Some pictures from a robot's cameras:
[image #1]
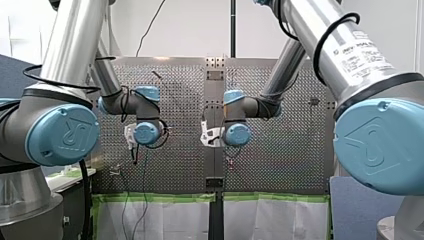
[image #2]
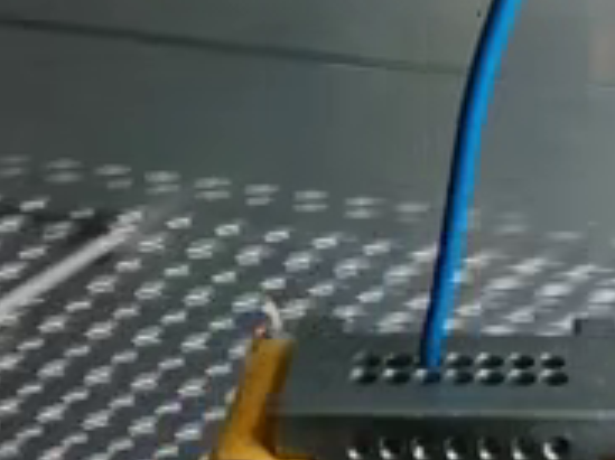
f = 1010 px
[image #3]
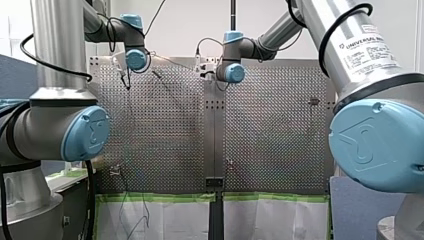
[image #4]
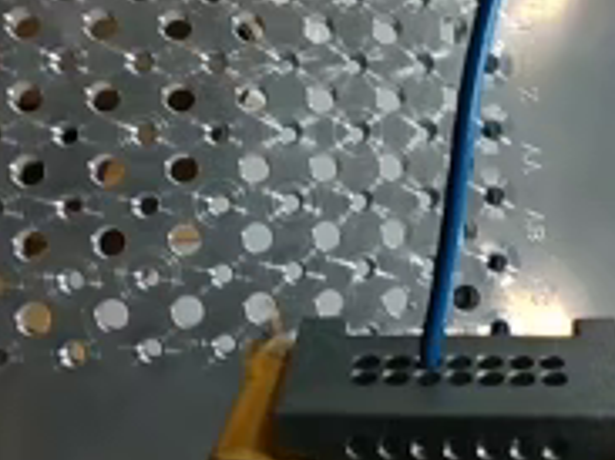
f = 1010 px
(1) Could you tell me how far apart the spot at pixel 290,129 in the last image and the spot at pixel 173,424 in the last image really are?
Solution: It comes to 3.5 inches.
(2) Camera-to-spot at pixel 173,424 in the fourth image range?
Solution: 11.3 inches.
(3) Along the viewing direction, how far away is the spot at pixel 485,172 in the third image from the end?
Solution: It's 14.8 inches away.
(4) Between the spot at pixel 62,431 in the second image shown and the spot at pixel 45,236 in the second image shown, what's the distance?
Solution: That's roughly 3.4 inches.
